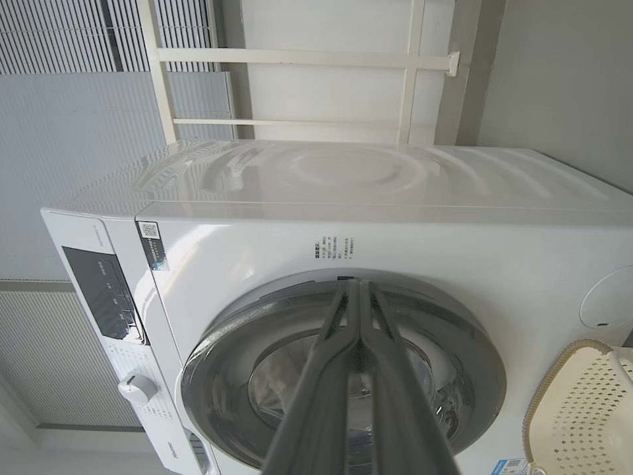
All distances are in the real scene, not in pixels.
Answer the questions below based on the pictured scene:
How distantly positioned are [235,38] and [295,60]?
205mm

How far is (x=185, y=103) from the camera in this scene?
1.061 metres

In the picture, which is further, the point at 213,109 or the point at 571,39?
the point at 213,109

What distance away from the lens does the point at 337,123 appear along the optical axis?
41.06 inches

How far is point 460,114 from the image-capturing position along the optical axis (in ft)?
2.997

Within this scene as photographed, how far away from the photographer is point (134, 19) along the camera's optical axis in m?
1.003

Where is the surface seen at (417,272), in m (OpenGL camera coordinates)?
(0.107, -0.037, -0.329)

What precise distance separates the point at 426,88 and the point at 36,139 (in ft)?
4.436

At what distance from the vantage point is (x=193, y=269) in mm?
351

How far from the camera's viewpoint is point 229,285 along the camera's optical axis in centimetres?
35.0

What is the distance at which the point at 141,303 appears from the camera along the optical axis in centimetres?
38.1

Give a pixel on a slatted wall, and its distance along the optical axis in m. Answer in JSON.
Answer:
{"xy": [25, 39], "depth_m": 1.046}

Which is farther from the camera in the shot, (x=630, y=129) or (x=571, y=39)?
(x=571, y=39)

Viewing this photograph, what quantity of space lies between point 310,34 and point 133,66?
1.893 ft

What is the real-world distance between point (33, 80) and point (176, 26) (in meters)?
0.538

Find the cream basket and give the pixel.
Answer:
[594,421]

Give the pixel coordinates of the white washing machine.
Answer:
(429, 243)

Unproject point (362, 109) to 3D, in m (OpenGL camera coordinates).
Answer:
(0.150, 0.414, -1.029)

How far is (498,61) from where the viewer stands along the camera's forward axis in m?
0.823
